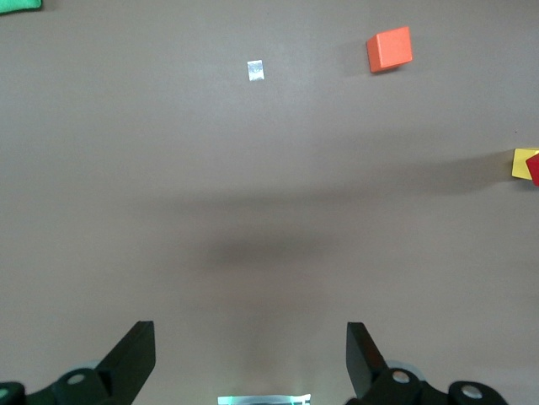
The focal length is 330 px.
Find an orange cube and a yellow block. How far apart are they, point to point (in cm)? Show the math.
Orange cube: at (390, 46), depth: about 48.1 cm
Yellow block: at (523, 153), depth: about 55.9 cm
Difference across the image: about 29.8 cm
Depth difference = 55.9 - 48.1 = 7.8 cm
Total distance = sqrt(difference across the image^2 + depth difference^2) = sqrt(29.8^2 + 7.8^2) = 30.8 cm
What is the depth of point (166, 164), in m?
0.56
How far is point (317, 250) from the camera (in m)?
0.61
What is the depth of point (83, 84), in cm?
52.6
